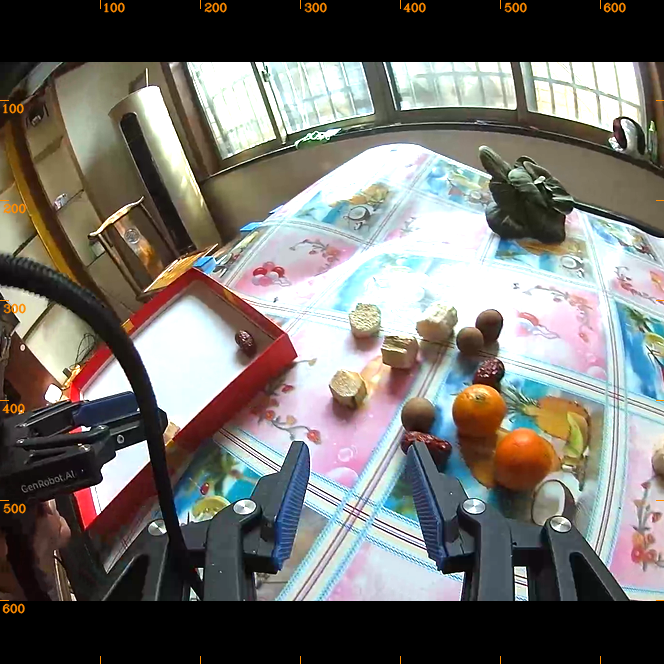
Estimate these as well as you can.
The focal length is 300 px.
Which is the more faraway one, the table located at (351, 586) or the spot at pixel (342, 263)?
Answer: The spot at pixel (342, 263)
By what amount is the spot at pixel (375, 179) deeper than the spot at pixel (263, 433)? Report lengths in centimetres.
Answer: 23.8 cm
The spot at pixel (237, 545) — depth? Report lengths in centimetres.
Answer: 5.6 cm
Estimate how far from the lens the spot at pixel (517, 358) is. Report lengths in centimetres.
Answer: 19.6 cm
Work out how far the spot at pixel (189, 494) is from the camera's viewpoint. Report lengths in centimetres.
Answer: 18.5 cm
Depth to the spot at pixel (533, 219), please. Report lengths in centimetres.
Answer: 31.0 cm
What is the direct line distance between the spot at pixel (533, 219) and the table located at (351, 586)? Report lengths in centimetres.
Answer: 43.7 cm
